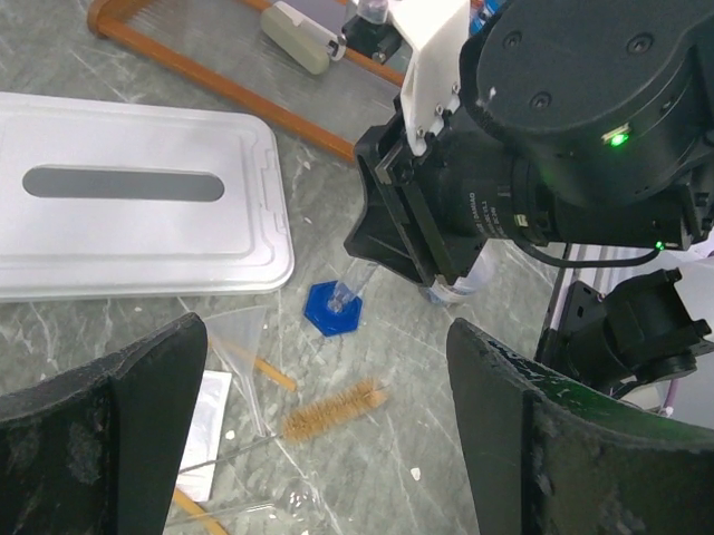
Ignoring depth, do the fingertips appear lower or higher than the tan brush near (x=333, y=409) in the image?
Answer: Higher.
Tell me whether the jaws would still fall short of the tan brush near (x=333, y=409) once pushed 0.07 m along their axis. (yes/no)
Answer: Yes.
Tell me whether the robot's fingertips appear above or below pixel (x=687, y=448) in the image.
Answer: Above.
